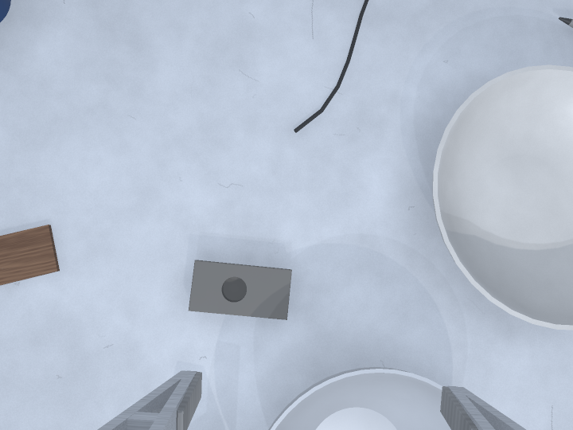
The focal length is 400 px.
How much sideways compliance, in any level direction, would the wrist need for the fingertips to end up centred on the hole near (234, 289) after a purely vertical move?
4.0 cm
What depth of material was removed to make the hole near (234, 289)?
1.0 cm
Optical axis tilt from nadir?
8 deg
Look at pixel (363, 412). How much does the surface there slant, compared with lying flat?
0 deg
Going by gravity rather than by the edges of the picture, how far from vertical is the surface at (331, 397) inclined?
45 deg
